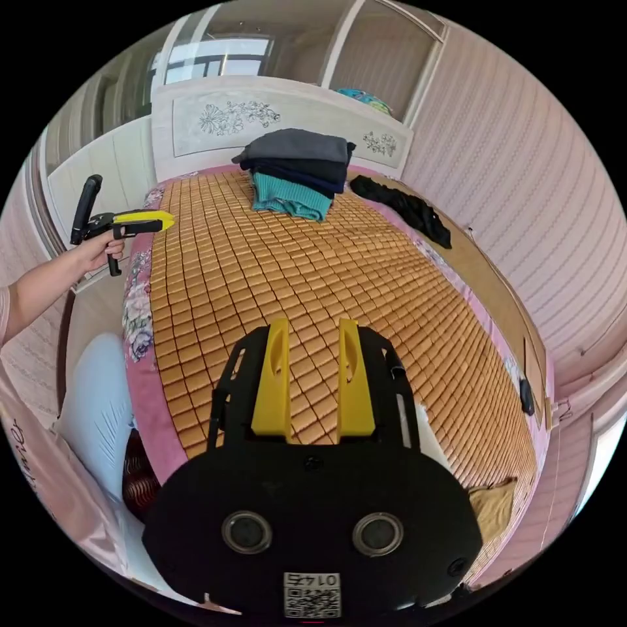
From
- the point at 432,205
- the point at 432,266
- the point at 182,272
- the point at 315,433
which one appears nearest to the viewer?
the point at 315,433

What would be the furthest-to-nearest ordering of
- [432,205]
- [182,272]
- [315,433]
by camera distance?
[432,205] → [182,272] → [315,433]

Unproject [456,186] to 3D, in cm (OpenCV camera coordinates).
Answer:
(107.0, -101.5, 90.6)

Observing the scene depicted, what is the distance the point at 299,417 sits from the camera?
0.770 feet

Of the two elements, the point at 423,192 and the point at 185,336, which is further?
the point at 423,192

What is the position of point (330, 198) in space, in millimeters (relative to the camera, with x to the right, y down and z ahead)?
(44, -359, 468)

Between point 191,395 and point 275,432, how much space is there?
0.229 metres

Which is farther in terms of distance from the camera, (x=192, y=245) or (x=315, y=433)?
(x=192, y=245)

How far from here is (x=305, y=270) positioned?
1.246 feet

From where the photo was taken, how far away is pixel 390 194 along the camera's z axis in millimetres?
713

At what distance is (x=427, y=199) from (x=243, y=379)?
5.790 ft

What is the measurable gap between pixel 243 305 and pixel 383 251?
41.8cm

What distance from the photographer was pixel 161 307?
25.8 centimetres

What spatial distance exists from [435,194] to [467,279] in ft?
3.393

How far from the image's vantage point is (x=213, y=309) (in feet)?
0.931

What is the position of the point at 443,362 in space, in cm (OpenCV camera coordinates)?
(28.6, 9.2, 34.4)

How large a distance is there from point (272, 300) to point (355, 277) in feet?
0.657

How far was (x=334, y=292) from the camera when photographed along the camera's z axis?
0.368m

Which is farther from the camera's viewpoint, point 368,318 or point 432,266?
point 432,266

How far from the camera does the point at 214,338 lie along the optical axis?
260 mm

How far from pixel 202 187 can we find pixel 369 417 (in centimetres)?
82.4

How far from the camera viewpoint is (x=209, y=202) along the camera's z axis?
45.1 cm

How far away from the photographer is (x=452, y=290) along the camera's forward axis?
502 millimetres
